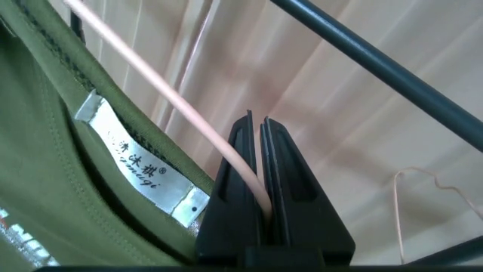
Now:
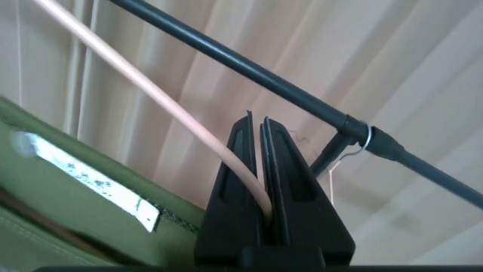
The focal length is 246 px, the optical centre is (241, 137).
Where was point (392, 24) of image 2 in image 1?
out of view
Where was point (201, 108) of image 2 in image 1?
[304, 116]
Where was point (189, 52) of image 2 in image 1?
[307, 55]
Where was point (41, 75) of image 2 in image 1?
[149, 60]
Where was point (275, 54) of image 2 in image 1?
[415, 70]
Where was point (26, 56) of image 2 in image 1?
[140, 41]
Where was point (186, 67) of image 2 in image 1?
[299, 71]
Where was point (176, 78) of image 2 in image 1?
[284, 81]
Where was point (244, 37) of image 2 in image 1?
[381, 46]
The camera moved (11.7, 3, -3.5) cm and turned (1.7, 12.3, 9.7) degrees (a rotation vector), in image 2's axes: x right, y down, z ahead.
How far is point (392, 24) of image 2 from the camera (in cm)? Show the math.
In image 1: out of view, so can't triangulate
Estimated depth ≈ 45.2 cm
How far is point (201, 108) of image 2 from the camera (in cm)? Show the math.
In image 1: (304, 116)
Lens distortion: small
Corrected for the turn = (304, 116) rotated by (-1.7, -12.3, -9.7) degrees = (246, 118)
Parallax in x = 246 - 201 = 45 px
Pixels from centre = 246 - 241 = 5 px
Depth = (focal length * move right - pixels from centre * move ahead) / parallax = (246 * 11.7 - 5 * (-3.5)) / 45 = (2878.2 - (-17.5)) / 45 = 2895.7 / 45 = 64.3 cm
